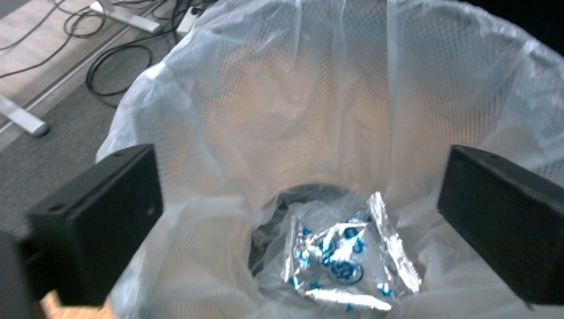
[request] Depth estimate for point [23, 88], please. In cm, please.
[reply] The camera is 144.8cm from point [23, 88].
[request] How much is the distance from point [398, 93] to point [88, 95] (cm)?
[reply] Around 158.9cm.
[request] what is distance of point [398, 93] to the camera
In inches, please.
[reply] It's roughly 8.9in from the lens.
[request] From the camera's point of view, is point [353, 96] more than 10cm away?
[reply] Yes
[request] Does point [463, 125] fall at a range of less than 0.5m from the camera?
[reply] Yes
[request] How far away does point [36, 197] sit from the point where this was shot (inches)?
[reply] About 44.9in from the camera.
